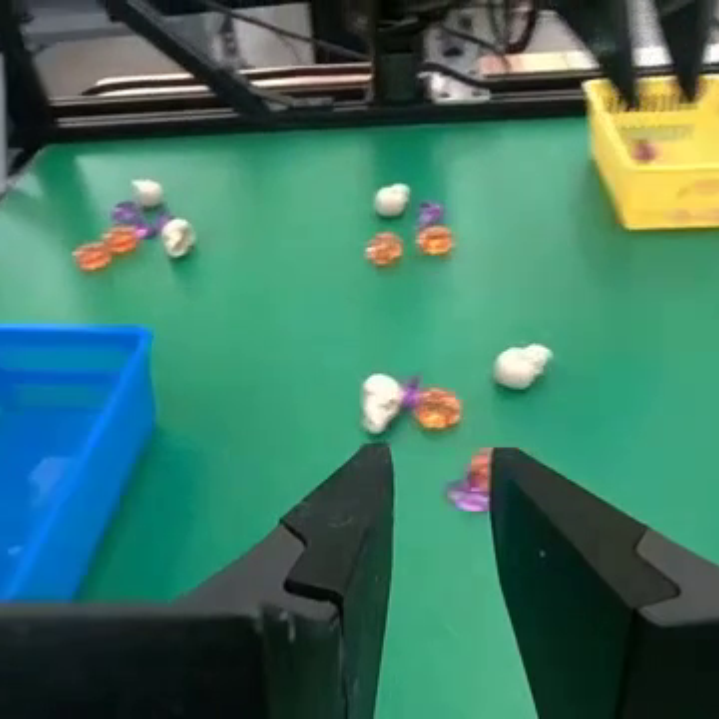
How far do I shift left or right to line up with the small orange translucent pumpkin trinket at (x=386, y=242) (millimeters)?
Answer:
9 to the left
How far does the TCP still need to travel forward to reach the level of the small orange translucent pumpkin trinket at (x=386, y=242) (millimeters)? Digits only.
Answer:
372
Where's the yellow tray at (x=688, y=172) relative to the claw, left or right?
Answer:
right
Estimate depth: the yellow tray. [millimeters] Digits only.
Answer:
430
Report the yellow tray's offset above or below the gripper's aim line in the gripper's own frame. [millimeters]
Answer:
24 up
